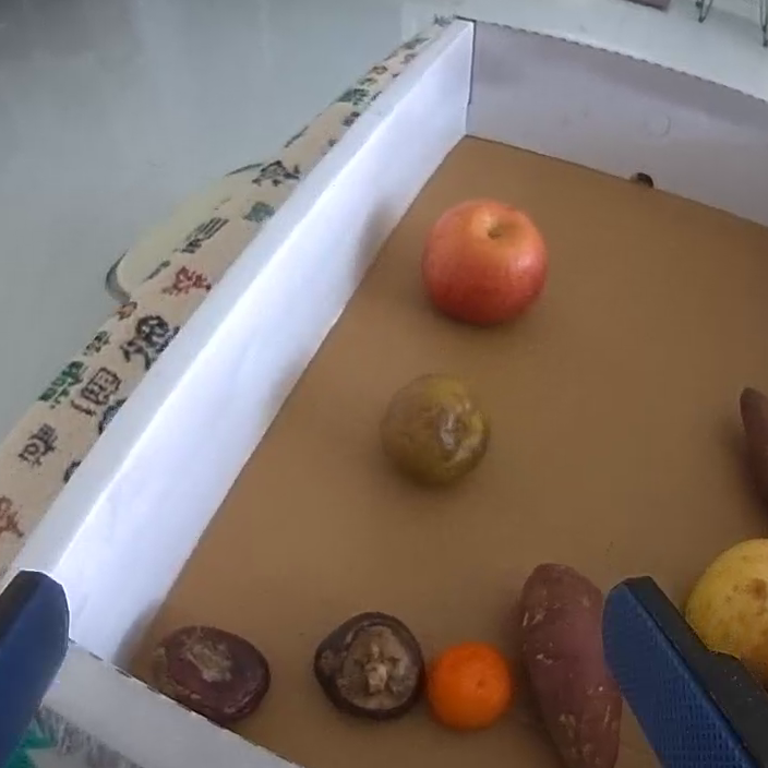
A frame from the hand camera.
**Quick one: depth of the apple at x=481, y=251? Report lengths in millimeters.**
327 mm

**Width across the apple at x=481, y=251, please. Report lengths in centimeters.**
6.5 cm

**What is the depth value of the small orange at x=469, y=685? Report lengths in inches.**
8.8 in

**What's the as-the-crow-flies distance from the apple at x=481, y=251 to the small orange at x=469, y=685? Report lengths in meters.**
0.206 m

